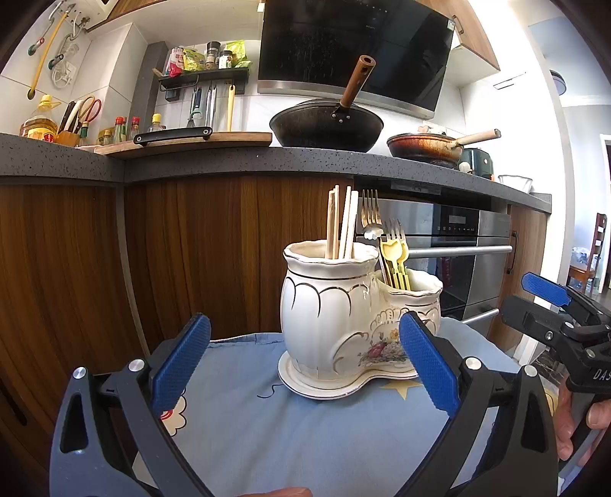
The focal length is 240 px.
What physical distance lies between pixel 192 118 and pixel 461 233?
104.5 centimetres

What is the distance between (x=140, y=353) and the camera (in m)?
0.402

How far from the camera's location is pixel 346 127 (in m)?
0.562

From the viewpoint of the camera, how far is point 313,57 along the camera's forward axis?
2.411 feet

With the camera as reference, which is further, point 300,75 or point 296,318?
point 300,75

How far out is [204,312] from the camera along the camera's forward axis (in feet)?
1.435

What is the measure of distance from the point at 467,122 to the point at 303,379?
1612 millimetres

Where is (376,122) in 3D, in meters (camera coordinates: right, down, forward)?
(0.216, -0.375, 0.594)

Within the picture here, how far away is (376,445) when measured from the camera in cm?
14.3

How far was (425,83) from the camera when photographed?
82.4 cm

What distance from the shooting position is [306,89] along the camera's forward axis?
841 mm

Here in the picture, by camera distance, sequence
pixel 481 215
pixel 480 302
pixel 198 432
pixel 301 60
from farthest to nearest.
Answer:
pixel 301 60 → pixel 480 302 → pixel 481 215 → pixel 198 432

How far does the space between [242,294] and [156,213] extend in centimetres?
23.4

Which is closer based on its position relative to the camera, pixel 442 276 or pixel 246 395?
pixel 246 395

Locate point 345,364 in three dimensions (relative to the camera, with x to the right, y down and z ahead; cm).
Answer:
(3.7, 10.1, 18.9)

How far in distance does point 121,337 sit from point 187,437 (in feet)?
1.061

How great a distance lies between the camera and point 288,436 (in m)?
0.157
